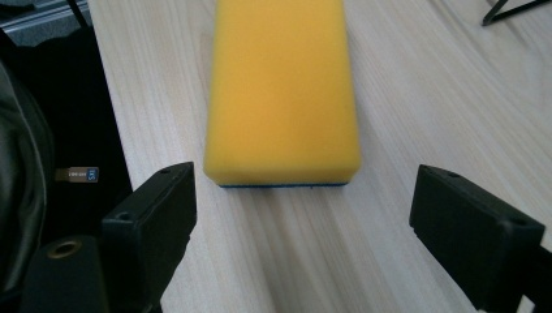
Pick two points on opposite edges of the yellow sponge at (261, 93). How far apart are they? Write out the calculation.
Physical size ~ 6.8 cm
Edge pixels: (211, 93), (352, 93)
Apparent size = 352 - 211 = 141 px
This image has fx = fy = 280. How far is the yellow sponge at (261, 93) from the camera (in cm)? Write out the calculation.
Distance = focal length * physical size / apparent size = 280 * 6.8 / 141 = 13.5 cm
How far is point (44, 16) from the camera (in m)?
0.784
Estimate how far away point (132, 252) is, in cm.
6.2
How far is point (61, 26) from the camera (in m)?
0.780
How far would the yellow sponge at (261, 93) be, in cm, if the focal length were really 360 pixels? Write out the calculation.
Distance = focal length * physical size / apparent size = 360 * 6.8 / 141 = 17.4 cm
